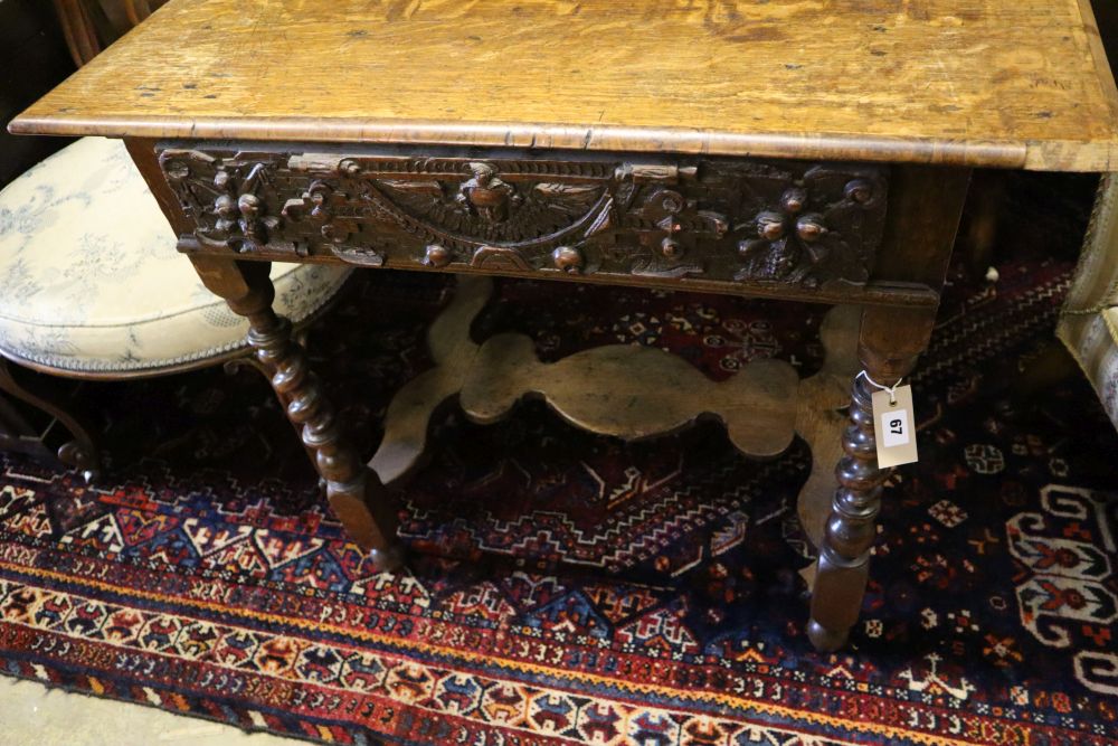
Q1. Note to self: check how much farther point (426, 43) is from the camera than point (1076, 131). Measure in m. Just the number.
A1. 0.22

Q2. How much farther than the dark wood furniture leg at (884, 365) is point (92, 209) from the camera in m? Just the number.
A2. 0.47

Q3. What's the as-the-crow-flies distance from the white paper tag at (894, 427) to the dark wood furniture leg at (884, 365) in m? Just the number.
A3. 0.08

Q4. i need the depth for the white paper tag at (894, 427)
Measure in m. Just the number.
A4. 1.26

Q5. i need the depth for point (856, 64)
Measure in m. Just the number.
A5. 1.10

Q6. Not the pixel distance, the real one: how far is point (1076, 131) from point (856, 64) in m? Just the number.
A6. 0.19

